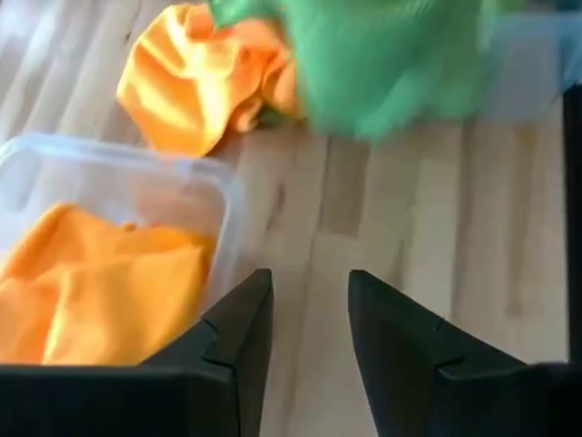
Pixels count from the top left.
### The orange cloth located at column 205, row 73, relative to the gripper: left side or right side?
left

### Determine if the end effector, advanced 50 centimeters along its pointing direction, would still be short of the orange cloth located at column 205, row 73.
No.

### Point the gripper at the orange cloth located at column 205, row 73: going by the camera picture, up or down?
up

